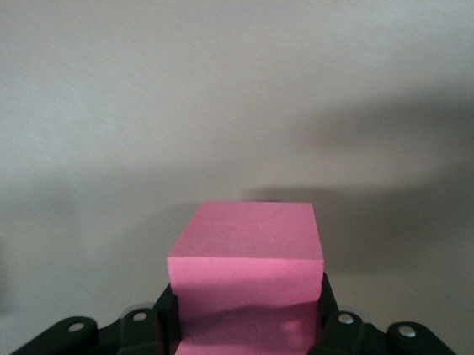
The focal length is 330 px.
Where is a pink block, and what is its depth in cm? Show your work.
Pixel: (246, 262)
Endpoints: (172, 287), (320, 287)
Apparent size = 320 - 172 = 148 px
Actual size ≈ 5.8 cm
Depth = focal length × actual size / apparent size = 330 × 5.8 / 148 = 12.9 cm
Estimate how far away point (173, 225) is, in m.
0.225
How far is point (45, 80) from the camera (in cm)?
20.6
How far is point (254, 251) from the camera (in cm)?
12.7
